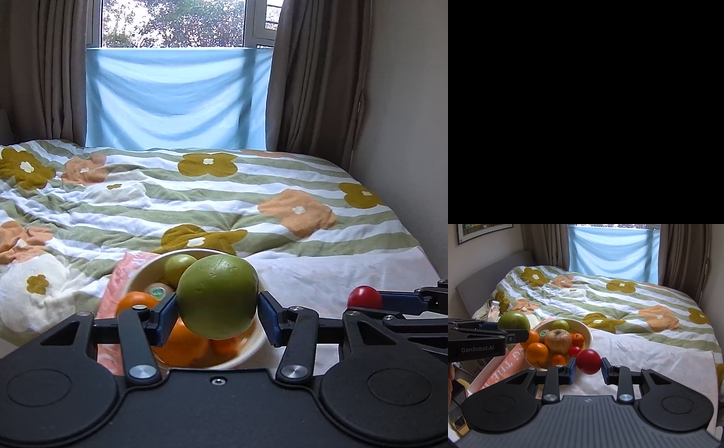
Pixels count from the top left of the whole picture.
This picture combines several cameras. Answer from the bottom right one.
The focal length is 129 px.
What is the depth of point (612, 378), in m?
0.10
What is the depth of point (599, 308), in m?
0.85
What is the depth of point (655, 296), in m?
0.92
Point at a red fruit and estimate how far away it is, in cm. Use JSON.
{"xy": [589, 361], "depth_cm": 13.6}
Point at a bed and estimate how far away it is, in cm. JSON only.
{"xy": [637, 345], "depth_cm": 36.7}
